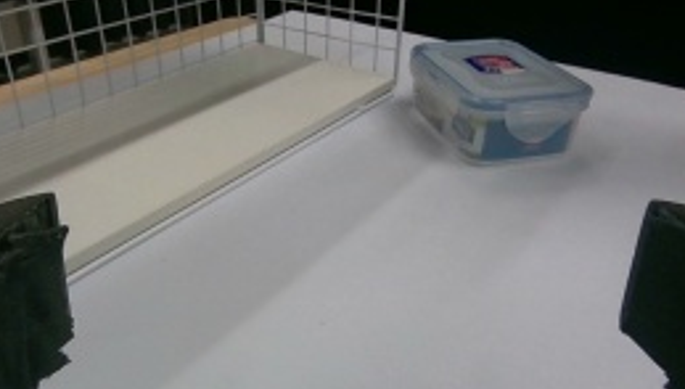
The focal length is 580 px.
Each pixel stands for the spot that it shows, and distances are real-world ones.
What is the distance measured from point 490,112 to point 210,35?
374mm

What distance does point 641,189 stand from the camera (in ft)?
1.26

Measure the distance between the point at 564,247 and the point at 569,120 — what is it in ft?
0.37

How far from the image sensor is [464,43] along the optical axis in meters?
0.47

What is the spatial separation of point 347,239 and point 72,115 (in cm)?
23.9

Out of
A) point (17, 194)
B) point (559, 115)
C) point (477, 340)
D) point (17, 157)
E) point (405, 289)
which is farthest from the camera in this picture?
point (559, 115)

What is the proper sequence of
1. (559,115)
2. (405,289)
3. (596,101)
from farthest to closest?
(596,101)
(559,115)
(405,289)

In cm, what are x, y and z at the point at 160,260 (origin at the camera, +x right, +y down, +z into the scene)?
(-9.7, 3.5, 29.7)

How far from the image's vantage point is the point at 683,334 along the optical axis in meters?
0.08

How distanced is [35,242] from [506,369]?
8.56 inches

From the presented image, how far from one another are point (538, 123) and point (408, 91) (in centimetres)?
14.7

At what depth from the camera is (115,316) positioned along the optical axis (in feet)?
0.85

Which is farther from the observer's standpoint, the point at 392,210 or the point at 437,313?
the point at 392,210

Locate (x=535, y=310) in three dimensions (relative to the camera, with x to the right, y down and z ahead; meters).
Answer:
(0.091, 0.055, 0.282)

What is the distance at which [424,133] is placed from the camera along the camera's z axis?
44.1 cm

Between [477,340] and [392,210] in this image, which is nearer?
[477,340]

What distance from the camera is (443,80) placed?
41.1 cm

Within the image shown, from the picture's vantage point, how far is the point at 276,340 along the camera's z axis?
0.838 feet

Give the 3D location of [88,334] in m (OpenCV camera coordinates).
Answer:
(-0.115, 0.063, 0.249)

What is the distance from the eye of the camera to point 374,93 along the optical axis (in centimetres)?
48.0

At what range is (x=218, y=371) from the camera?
0.24m

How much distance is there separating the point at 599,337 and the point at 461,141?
0.17 meters
